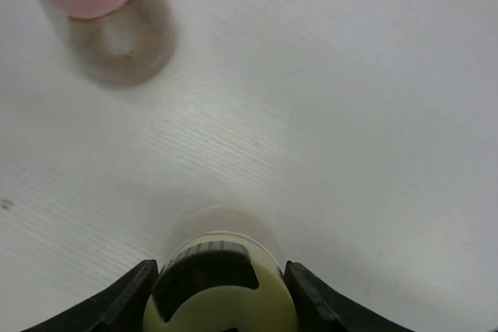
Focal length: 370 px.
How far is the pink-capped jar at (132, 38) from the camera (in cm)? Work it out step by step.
Physical size ≈ 6.4 cm
Edges: (63, 38), (174, 38)
Size in the image = 174 - 63 = 111 px
Distance from the camera = focal length × physical size / size in the image = 370 × 6.4 / 111 = 21.3 cm
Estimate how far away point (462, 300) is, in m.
0.240
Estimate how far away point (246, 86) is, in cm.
22.1
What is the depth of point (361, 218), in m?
0.231
